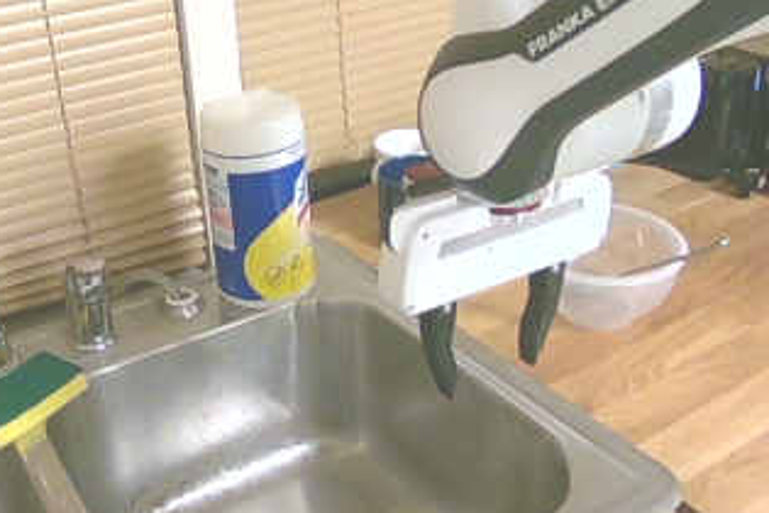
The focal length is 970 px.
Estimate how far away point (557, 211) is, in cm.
73.7
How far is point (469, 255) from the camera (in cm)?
70.5
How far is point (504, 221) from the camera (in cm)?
71.3
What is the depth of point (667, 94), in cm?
57.0
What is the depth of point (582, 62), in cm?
48.3
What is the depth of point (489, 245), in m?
0.71
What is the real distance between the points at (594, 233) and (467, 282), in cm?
12.4
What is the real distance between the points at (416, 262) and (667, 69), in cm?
26.1
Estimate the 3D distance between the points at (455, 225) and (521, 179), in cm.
15.5
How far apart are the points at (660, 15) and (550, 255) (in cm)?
33.1
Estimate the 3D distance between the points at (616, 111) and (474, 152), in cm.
8.7
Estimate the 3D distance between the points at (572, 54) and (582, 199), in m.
0.28
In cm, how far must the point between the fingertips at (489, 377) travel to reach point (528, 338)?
4.7
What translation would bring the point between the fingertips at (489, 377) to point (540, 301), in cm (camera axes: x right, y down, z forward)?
3.8, -6.4, -1.5
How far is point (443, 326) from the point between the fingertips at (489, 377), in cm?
9.4
